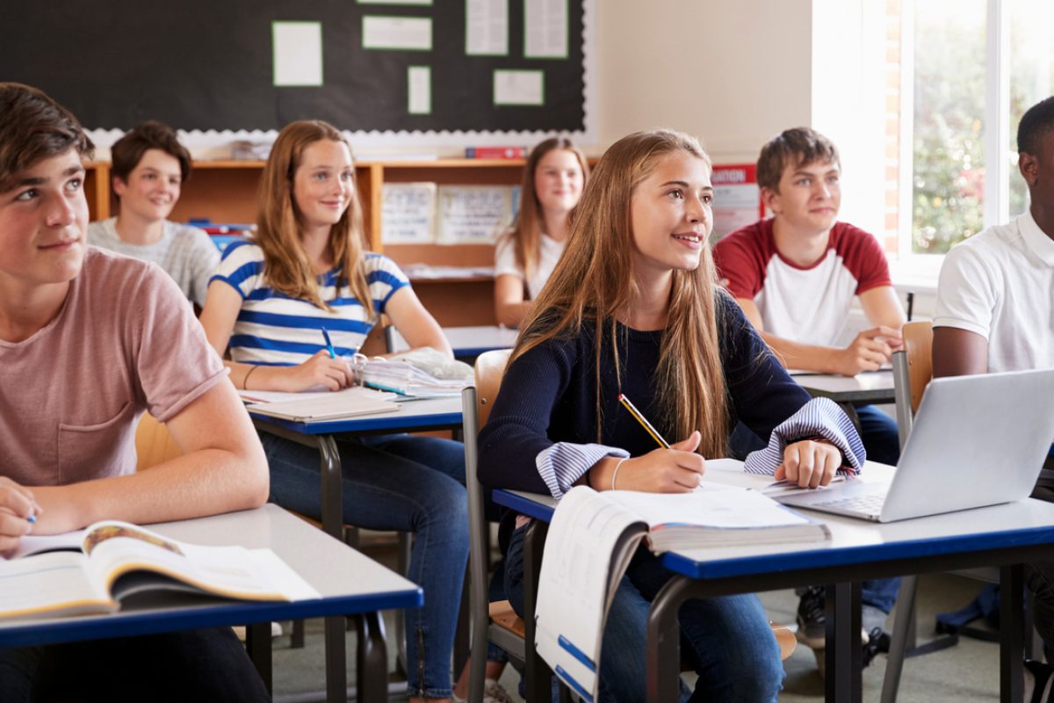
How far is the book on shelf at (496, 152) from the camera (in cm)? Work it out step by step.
Edges: (464, 152), (527, 152)
Real span ~ 27.2 cm
Span in pixels = 527 - 464 = 63 px
Focal length ~ 1250 px
Depth = focal length * real span / span in pixels = 1250 * 27.2 / 63 = 539.7 cm
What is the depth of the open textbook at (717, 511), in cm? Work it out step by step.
Edges: (559, 680), (797, 512)
Real span ~ 35.9 cm
Span in pixels = sqrt((797 - 559)**2 + (680 - 512)**2) = 291 px
Depth = focal length * real span / span in pixels = 1250 * 35.9 / 291 = 154.2 cm
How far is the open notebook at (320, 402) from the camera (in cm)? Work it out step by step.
Edges: (246, 408), (398, 403)
Real span ~ 32.4 cm
Span in pixels = sqrt((398 - 246)**2 + (408 - 403)**2) = 152 px
Depth = focal length * real span / span in pixels = 1250 * 32.4 / 152 = 266.4 cm
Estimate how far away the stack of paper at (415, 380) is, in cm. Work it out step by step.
Edges: (358, 368), (460, 392)
Real span ~ 24.4 cm
Span in pixels = sqrt((460 - 358)**2 + (392 - 368)**2) = 105 px
Depth = focal length * real span / span in pixels = 1250 * 24.4 / 105 = 290.5 cm
